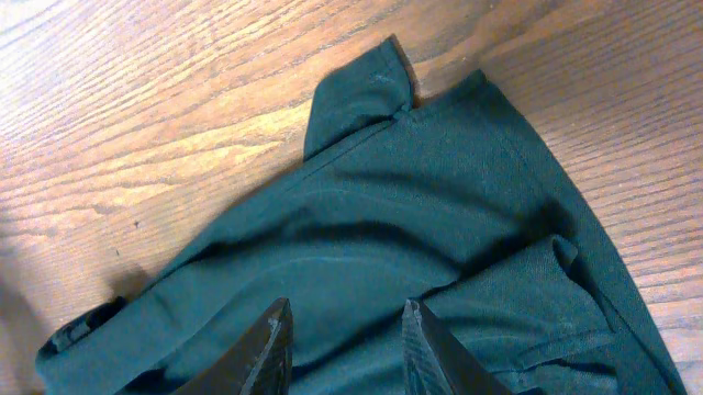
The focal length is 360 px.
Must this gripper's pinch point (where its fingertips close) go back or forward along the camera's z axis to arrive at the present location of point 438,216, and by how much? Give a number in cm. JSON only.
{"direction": "forward", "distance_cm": 11.6}

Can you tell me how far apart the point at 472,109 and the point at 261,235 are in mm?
163

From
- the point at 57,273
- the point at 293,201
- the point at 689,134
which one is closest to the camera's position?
the point at 689,134

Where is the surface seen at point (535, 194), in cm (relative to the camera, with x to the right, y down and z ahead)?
(10.2, -0.1, 19.3)

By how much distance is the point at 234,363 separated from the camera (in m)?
0.061

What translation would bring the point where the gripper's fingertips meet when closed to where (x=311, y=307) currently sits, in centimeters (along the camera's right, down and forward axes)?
(-2.5, 4.2, 15.1)

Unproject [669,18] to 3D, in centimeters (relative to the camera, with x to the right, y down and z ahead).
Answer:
(15.3, -8.5, 16.9)

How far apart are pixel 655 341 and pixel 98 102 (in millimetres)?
431

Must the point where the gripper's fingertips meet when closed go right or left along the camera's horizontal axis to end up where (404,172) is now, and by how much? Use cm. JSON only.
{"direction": "right", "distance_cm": 3.4}

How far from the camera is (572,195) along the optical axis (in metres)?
0.188

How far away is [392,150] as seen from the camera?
0.218 metres

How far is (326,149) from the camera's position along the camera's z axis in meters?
0.233

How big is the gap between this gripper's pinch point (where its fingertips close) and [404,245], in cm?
12.9

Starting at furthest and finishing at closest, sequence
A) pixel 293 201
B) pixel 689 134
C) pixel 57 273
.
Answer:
pixel 57 273 → pixel 293 201 → pixel 689 134

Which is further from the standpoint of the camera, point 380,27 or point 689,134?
point 380,27

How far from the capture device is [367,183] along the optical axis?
0.226m

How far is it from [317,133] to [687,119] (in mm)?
195

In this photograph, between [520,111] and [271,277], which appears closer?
[520,111]

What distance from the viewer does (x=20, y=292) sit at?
378mm

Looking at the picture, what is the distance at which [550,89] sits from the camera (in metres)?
0.189

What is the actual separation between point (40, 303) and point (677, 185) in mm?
533

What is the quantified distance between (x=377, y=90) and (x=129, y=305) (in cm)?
26.5

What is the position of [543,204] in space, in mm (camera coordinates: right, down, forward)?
(105, 5, 192)

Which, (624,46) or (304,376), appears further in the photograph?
(304,376)

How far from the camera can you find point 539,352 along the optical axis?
0.632 feet

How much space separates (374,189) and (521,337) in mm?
118

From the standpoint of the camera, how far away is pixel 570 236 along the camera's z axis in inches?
7.39
